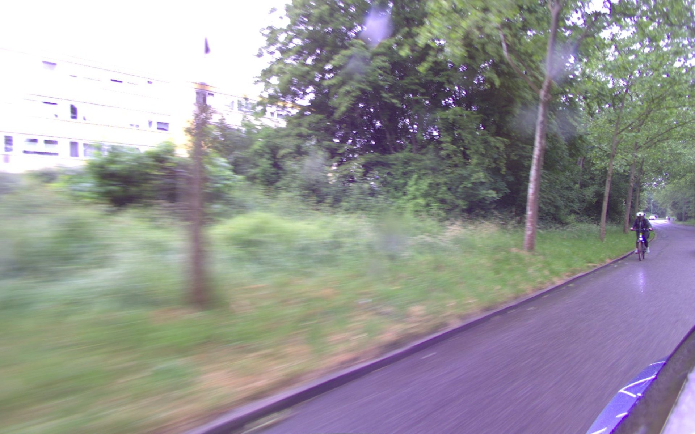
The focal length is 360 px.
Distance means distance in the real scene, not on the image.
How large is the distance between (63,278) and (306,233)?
446cm

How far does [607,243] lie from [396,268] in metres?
13.5

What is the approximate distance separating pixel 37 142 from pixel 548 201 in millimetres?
33567

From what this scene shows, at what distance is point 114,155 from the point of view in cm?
1005

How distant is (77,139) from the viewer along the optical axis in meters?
26.2

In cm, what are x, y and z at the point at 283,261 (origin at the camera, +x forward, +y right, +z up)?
(673, -112, -87)

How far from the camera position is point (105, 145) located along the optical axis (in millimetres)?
9896

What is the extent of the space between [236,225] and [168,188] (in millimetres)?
5158

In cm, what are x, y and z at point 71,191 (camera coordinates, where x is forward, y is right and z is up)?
(1017, -769, 57)

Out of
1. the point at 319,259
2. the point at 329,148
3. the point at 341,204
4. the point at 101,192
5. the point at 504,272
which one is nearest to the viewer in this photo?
the point at 319,259

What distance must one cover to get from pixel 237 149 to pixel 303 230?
417 inches

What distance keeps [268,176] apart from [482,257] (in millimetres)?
11354

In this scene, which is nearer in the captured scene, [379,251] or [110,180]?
[379,251]

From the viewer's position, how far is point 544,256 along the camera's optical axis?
10.3 meters

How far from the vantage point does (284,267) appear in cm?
665

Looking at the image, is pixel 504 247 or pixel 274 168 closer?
pixel 504 247

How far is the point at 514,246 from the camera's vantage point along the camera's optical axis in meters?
11.6

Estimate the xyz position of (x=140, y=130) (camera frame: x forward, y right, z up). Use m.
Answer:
(28.61, -16.14, 6.34)

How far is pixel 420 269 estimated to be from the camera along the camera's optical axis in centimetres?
757

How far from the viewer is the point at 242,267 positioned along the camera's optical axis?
574 cm

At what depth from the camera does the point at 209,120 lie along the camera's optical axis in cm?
439

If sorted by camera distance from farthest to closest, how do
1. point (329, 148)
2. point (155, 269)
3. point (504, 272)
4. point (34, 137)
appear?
point (34, 137)
point (329, 148)
point (504, 272)
point (155, 269)

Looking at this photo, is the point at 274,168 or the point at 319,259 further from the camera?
the point at 274,168
